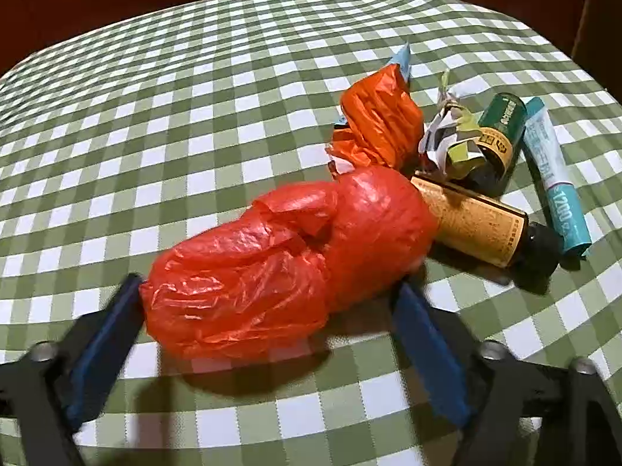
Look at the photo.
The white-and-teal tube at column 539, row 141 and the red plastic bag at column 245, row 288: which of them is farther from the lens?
white-and-teal tube

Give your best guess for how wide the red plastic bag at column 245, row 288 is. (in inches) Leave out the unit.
1.7

